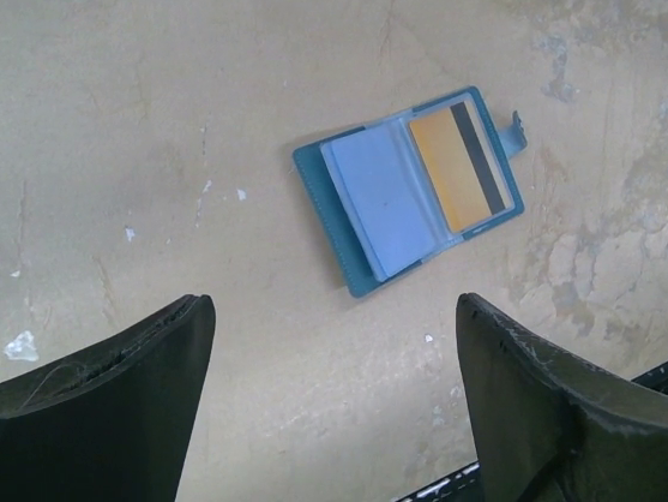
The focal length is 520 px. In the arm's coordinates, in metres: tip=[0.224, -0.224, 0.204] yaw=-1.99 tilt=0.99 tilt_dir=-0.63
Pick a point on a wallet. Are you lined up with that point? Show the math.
Wallet: at (407, 178)
Where the gripper would land, going straight down: (256, 293)
Offset right in the picture ≈ 0.098 m
Offset up in the picture ≈ 0.079 m
Picture right, in the arm's axes = (cos(yaw), sin(yaw)) = (cos(-1.99), sin(-1.99)) = (-0.407, -0.913)
Picture up, in the arm's axes = (-sin(yaw), cos(yaw)) = (0.913, -0.407)
Move = offset right * picture right + offset up * picture up = 0.098 * (-0.407, -0.913) + 0.079 * (0.913, -0.407) = (0.032, -0.122) m
New position = tip + move = (0.224, -0.224) + (0.032, -0.122) = (0.256, -0.346) m
Length of the move = sqrt(0.032^2 + (-0.122)^2) = 0.126 m
Lined up (within 0.02 m)? 0.126 >= 0.02, so no
